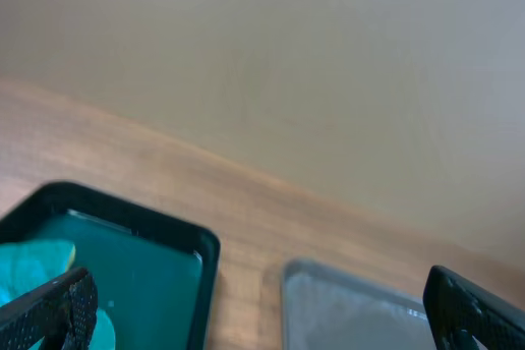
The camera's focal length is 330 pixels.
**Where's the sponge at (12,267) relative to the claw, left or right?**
Left.

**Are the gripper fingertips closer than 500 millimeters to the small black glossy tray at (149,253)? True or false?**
True.

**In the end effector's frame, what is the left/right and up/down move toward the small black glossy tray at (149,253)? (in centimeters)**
Left: 11.7 centimeters, down: 16.1 centimeters.

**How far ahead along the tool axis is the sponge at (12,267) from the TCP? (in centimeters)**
About 11.2 centimeters.

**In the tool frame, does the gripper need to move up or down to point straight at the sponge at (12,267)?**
Down.

